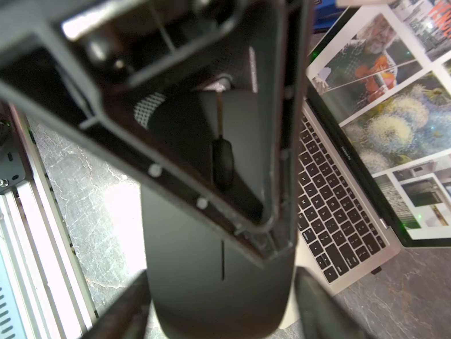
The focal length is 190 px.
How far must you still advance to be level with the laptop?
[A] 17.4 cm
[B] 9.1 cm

[A]

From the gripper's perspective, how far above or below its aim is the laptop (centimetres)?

Up by 0.5 cm.

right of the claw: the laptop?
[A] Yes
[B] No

[A]

